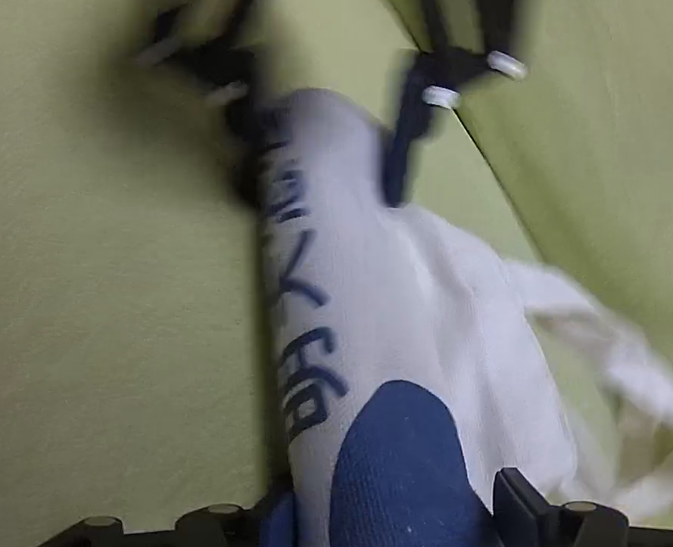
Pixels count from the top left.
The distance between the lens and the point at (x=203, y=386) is sixteen centimetres.
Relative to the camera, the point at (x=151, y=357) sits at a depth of fifteen centimetres.
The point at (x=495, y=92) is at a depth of fifty-four centimetres.
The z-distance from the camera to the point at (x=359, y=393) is fourteen centimetres.
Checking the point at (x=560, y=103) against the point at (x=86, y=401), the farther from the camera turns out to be the point at (x=560, y=103).
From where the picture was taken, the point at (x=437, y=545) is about twelve centimetres away.
